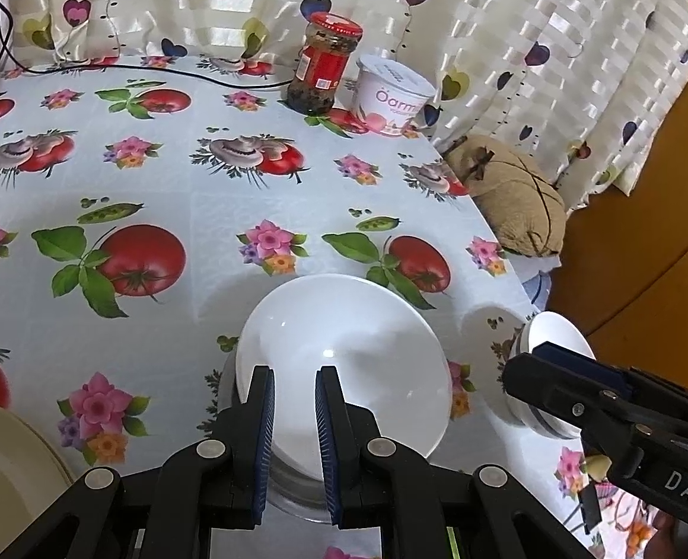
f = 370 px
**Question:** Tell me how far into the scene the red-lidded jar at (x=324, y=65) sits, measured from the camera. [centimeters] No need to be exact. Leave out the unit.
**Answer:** 39

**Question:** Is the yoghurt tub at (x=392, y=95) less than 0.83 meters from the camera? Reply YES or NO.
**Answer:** YES

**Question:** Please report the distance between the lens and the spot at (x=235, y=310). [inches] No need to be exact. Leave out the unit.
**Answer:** 10

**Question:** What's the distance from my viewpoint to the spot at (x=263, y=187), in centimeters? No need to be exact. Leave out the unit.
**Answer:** 33

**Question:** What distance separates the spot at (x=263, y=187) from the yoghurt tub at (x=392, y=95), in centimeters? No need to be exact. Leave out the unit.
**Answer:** 23

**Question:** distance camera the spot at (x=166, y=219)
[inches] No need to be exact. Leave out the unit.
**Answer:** 10

